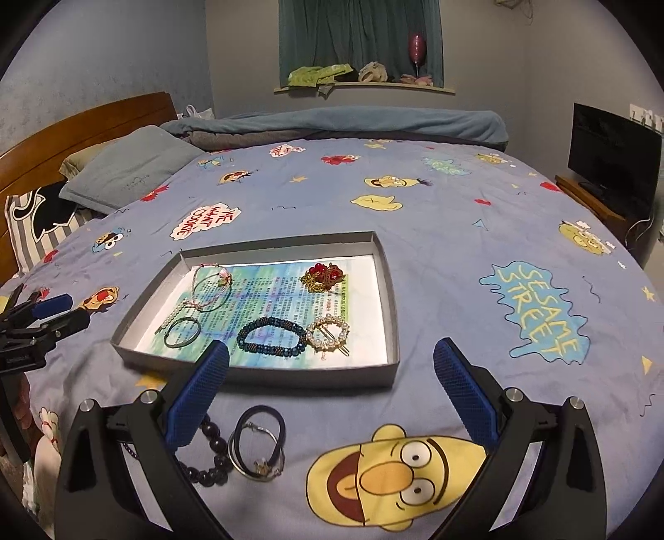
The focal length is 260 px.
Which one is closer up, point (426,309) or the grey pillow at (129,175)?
Point (426,309)
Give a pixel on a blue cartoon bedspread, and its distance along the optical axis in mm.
(457,233), 361 millimeters
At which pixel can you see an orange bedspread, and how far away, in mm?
I don't see an orange bedspread.
